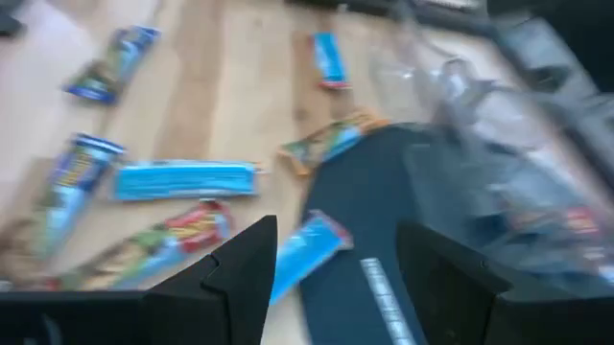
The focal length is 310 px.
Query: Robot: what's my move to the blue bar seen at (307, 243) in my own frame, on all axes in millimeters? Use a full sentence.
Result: The hand-frame displacement from the fingertips to the blue bar seen at (307, 243) is 12 mm left, 79 mm down and 110 mm forward.
